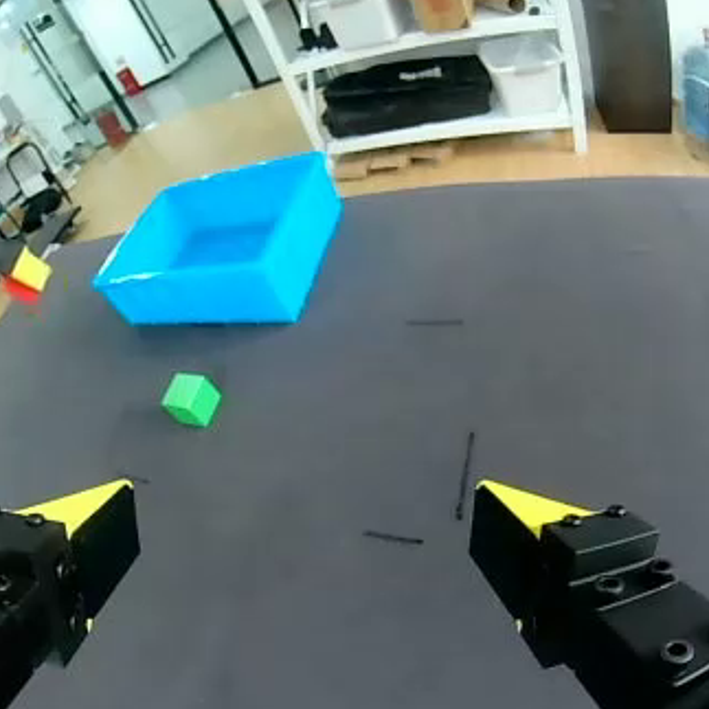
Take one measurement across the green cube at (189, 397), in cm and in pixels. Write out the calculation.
Physical size ≈ 4.4 cm
Edge pixels: (167, 388), (216, 409)
Size in pixels = √((216 − 167)² + (409 − 388)²) = 53 px
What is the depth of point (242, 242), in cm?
51.8
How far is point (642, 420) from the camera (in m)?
0.232
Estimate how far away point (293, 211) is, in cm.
38.7
